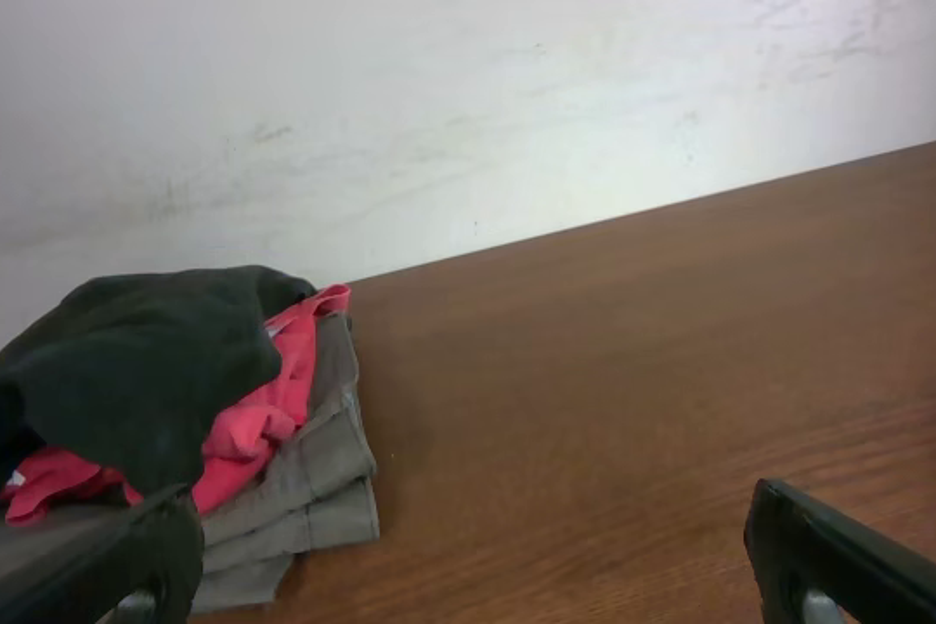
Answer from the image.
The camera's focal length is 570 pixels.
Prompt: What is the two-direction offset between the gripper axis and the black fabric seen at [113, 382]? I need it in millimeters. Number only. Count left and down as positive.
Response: (176, 76)

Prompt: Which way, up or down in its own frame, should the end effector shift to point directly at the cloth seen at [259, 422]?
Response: down

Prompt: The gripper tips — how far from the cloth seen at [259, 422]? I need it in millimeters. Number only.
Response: 245

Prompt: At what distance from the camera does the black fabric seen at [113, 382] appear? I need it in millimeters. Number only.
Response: 270

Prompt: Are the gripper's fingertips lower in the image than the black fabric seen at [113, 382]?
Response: yes

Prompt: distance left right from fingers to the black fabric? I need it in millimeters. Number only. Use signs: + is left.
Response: 176

